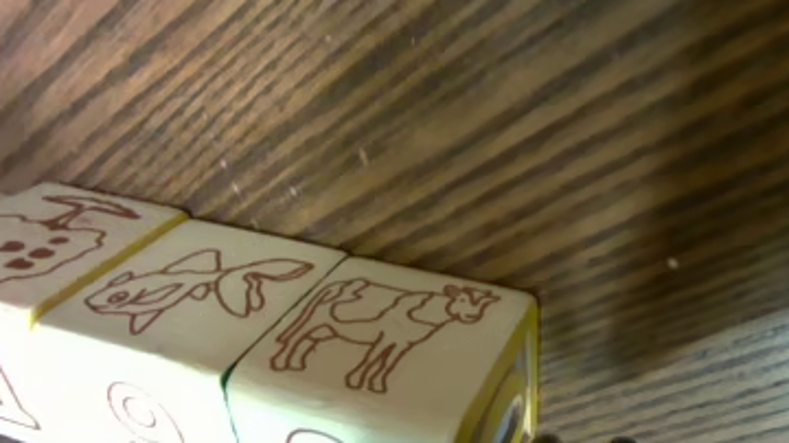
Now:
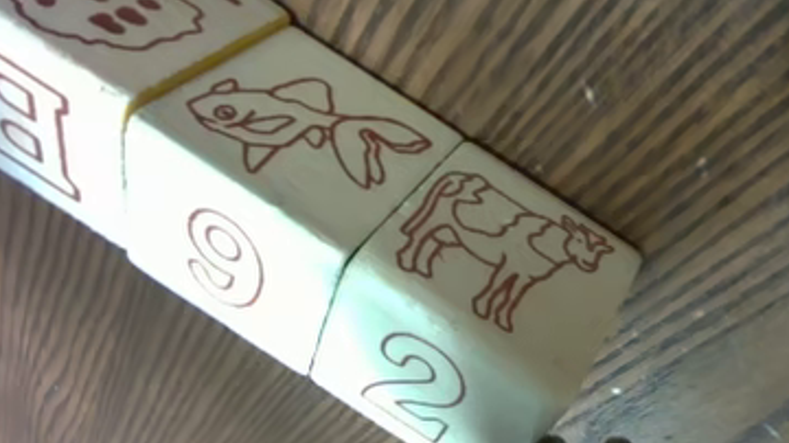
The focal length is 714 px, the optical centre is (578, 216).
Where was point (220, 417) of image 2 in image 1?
out of view
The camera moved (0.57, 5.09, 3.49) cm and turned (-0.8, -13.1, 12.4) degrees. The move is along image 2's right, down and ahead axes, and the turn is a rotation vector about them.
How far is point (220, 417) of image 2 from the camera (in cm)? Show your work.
In image 1: out of view, so can't triangulate
Depth by eye ≈ 18.9 cm
